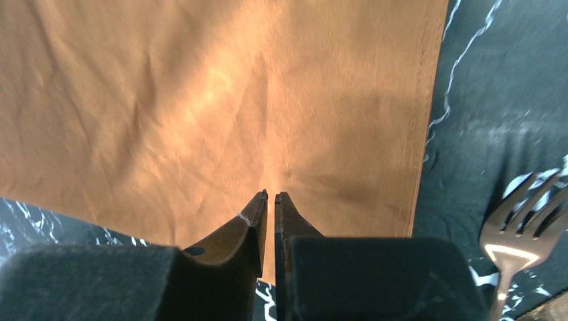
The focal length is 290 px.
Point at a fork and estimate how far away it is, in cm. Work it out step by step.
Location: (519, 237)
Edges: (487, 218), (543, 261)
Size in the image = sqrt((543 - 487)^2 + (261 - 218)^2) = 71 px
True size: about 3.0 cm
Distance = focal length * true size / size in the image = 290 * 3.0 / 71 = 12.3 cm
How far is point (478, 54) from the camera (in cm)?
10.7
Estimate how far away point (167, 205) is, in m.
0.229
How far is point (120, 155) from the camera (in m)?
0.225
